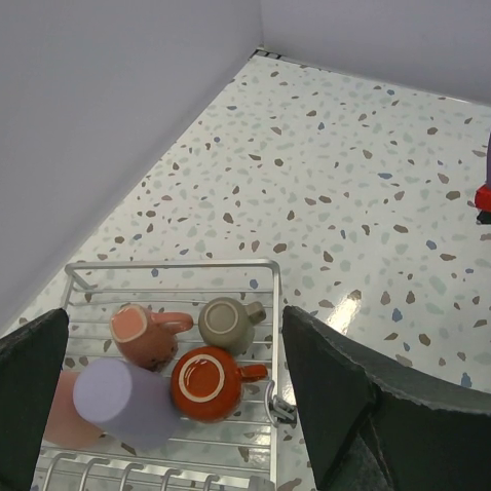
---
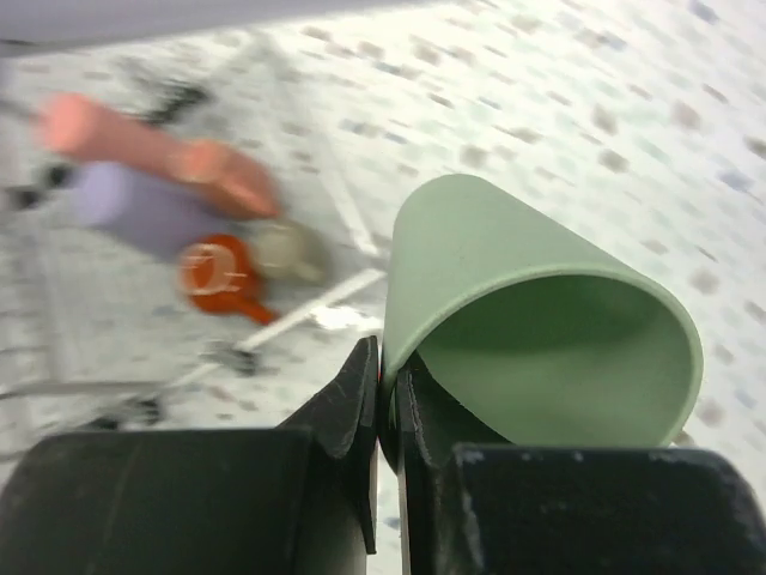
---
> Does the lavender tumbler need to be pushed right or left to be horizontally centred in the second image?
right
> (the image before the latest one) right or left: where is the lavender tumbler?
left
